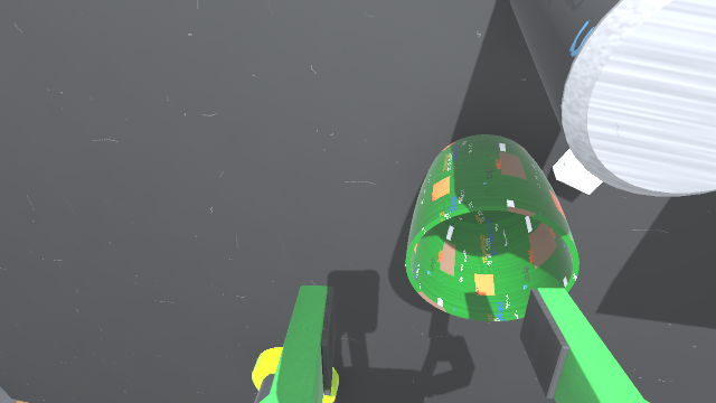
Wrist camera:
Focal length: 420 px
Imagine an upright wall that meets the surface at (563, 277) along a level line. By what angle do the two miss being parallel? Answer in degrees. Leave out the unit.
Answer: 1
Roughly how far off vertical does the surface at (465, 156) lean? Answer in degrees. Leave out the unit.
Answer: 7
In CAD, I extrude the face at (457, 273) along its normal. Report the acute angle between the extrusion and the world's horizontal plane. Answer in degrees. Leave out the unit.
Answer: 3
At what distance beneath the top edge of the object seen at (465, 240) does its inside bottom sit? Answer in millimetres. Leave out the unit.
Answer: 69
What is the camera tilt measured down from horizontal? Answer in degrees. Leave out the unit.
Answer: 50
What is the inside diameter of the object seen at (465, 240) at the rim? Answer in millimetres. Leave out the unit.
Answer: 73
